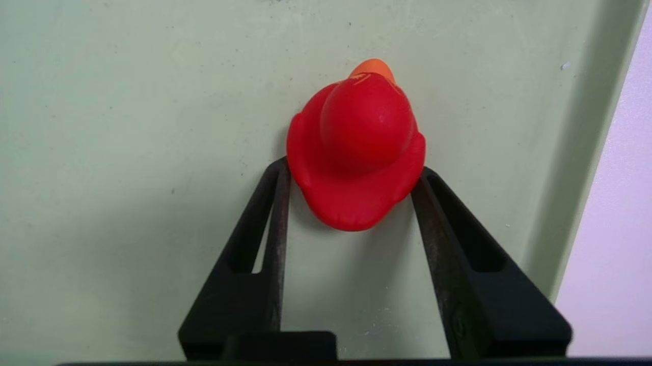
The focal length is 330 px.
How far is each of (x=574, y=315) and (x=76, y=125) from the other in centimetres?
21.4

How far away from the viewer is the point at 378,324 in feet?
0.44

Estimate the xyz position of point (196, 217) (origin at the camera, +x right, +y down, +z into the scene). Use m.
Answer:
(-0.050, 0.013, 0.127)

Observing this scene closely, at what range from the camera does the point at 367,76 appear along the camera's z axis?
0.10 metres

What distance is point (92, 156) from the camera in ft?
0.41

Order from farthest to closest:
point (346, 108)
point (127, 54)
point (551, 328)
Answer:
1. point (127, 54)
2. point (346, 108)
3. point (551, 328)

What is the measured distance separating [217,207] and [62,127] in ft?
0.21

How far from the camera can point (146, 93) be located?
0.395 feet

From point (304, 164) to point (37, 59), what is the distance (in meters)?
0.10

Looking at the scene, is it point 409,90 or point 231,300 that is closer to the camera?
point 231,300

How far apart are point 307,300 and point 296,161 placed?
5.7 centimetres

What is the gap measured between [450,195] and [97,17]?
13.9cm

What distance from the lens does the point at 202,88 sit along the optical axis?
12.1 centimetres

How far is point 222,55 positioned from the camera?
119 mm

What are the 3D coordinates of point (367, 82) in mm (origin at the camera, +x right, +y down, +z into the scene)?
(12, -30, 95)

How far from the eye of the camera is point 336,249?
13.0cm

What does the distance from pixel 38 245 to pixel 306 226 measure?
0.11 meters

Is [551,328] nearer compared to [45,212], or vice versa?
[551,328]

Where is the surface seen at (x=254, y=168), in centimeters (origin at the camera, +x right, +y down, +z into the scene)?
(-2.7, -0.6, 12.5)

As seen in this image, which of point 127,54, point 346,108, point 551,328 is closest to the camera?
point 551,328

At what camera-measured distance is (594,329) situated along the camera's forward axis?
0.455ft

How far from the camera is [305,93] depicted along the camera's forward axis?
0.12 m
